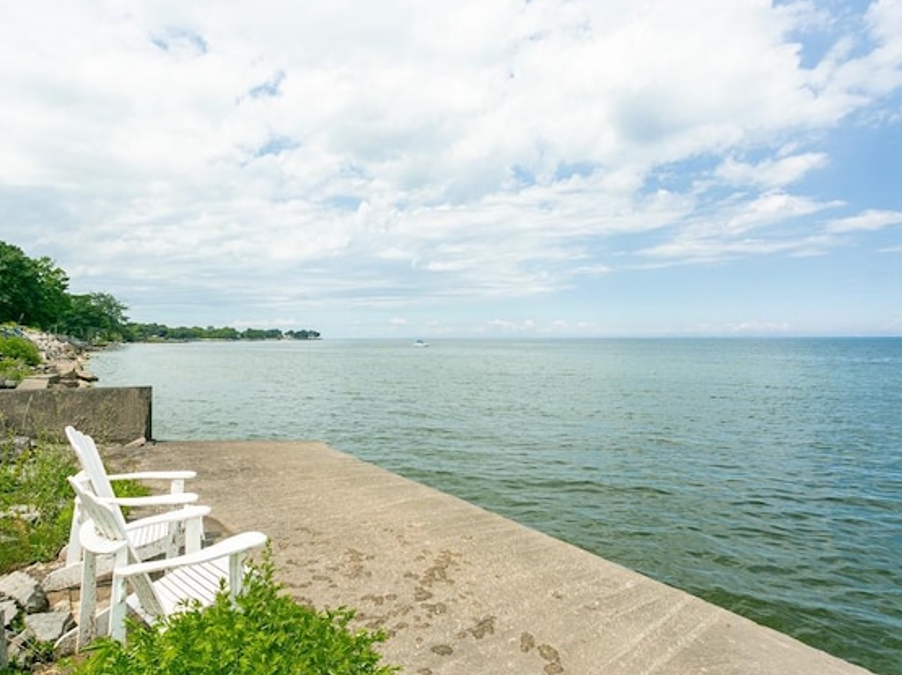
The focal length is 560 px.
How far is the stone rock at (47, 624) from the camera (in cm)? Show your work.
Edges: (24, 626), (72, 620)
Physical size ≈ 26.5 cm
Size in pixels = √((72 − 24)² + (626 − 620)²) = 48 px
Distance from the camera = focal length × physical size / size in pixels = 560 × 26.5 / 48 = 309.2 cm
